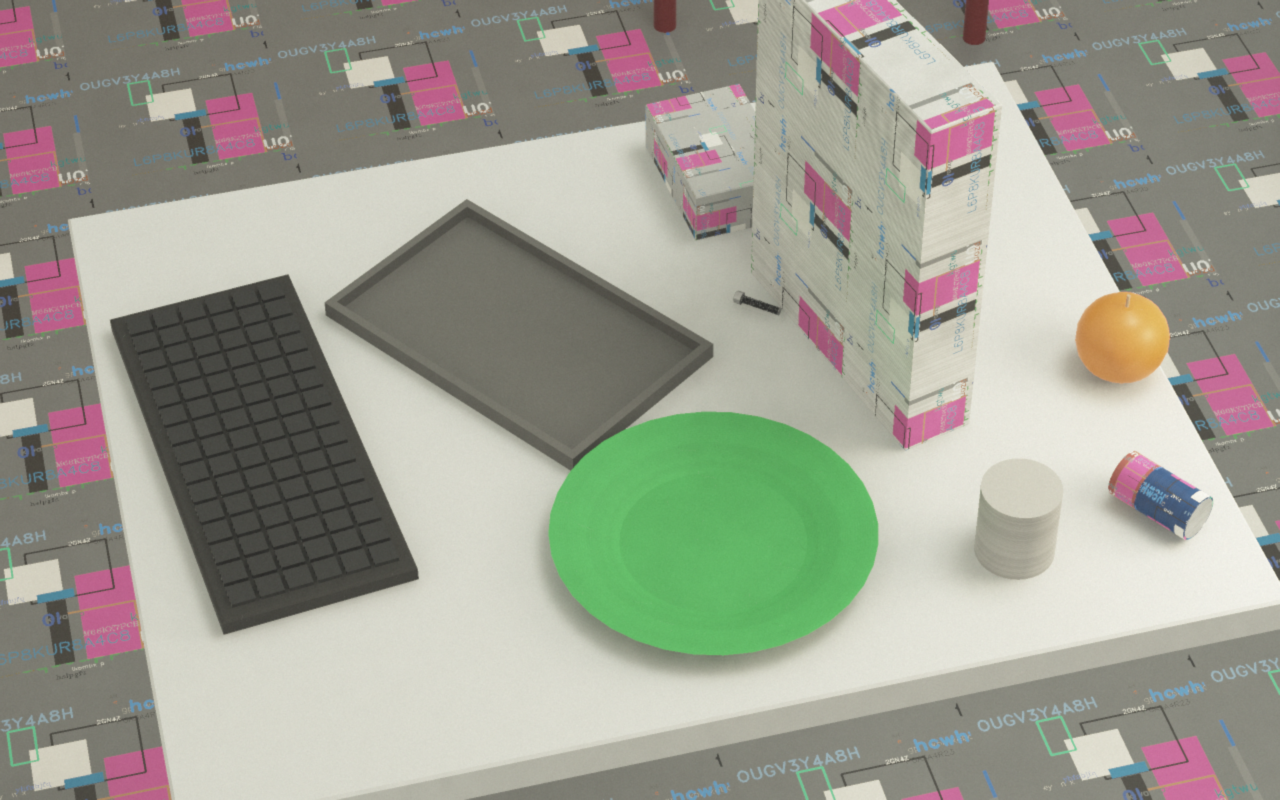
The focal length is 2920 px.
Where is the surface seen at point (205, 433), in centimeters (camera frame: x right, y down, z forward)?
(-29.1, 2.2, 195.7)

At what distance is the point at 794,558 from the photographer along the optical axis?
1891 mm

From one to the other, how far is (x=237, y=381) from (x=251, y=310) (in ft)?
0.230

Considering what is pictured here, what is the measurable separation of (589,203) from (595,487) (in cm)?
29.9

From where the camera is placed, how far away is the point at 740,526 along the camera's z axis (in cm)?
191.1

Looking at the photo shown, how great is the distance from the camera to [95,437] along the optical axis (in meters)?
3.107

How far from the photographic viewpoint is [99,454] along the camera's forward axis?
10.134ft

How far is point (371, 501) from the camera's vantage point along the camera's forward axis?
1912 millimetres

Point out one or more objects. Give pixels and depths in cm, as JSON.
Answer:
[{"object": "battery", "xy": [1160, 495], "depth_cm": 189.4}, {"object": "box", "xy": [875, 202], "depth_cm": 187.0}]

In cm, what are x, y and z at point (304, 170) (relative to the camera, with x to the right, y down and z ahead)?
(-39.2, -26.8, 341.3)

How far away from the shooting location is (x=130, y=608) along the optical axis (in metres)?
2.936

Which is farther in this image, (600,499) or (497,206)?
(497,206)

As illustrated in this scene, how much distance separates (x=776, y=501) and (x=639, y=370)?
15.5 cm

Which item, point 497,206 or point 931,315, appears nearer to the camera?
point 931,315

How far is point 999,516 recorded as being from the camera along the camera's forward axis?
6.061ft

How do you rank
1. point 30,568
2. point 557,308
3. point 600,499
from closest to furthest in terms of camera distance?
1. point 600,499
2. point 557,308
3. point 30,568

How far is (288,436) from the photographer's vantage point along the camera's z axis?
1.959 metres

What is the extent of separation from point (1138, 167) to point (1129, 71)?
179 mm
